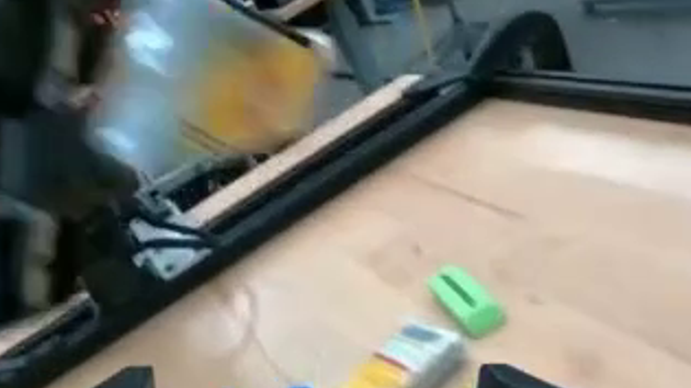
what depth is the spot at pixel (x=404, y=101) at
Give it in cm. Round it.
69 centimeters.
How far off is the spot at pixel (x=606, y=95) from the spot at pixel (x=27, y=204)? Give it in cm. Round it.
44 centimeters.
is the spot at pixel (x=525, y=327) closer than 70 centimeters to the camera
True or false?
True.
